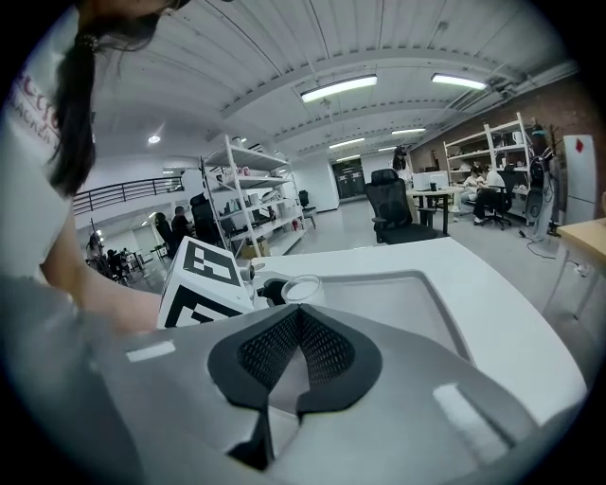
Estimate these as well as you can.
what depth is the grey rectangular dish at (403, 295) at Roughly 20.5cm.
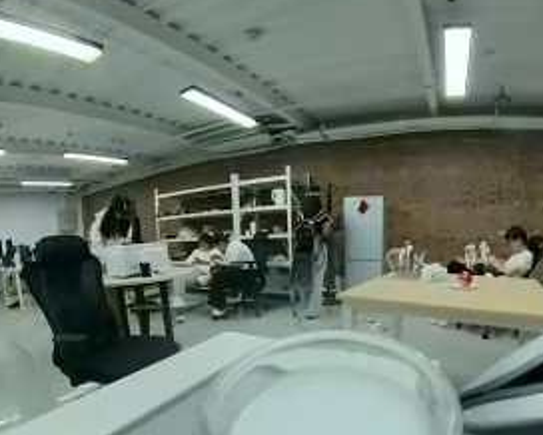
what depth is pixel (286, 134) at Roughly 438.7cm.
